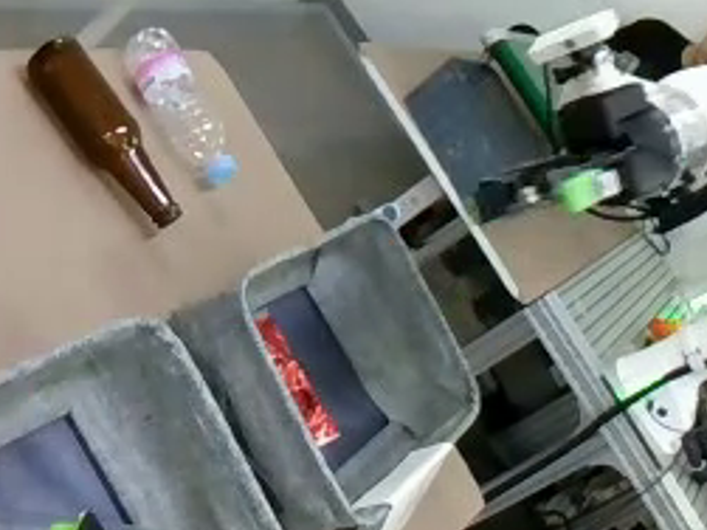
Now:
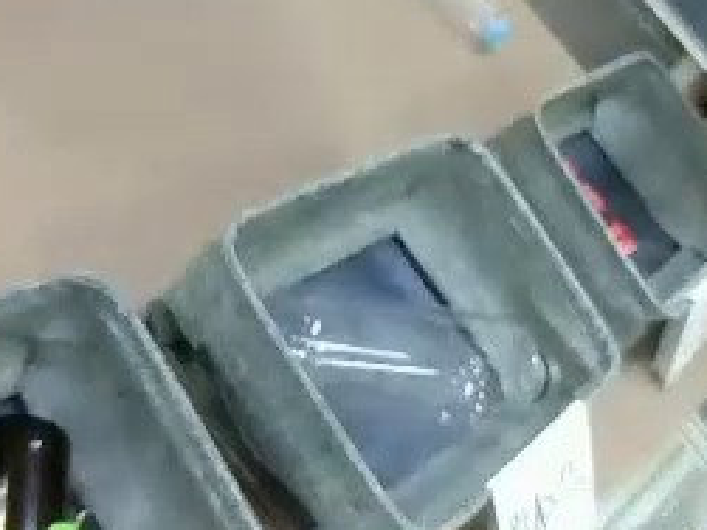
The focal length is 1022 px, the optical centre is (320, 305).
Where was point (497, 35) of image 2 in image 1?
[222, 172]
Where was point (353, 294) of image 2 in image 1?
[10, 489]
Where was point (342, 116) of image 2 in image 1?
[29, 265]
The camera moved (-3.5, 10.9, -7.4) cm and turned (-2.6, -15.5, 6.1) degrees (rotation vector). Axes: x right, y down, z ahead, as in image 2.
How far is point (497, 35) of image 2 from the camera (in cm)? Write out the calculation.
In image 1: (222, 172)
Lens distortion: too large to triangulate
Depth ≈ 105.0 cm
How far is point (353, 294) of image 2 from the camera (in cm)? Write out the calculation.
In image 1: (10, 489)
Lens distortion: too large to triangulate
Depth ≈ 75.8 cm
